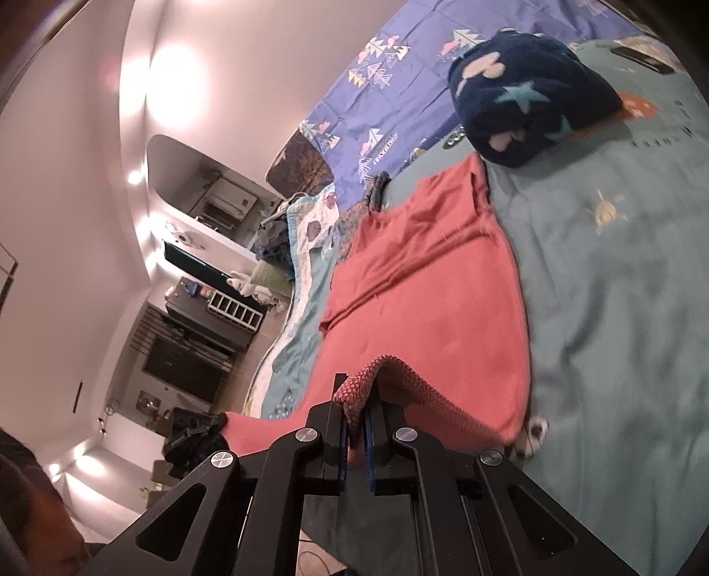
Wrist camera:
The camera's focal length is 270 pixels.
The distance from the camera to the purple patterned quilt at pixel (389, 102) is eight hundred forty millimetres.
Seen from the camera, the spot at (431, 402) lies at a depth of one hundred eleven millimetres.
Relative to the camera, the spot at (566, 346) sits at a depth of one hundred twenty-five millimetres.
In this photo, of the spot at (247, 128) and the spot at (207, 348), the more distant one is the spot at (207, 348).
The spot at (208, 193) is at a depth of three thousand eighty millimetres.
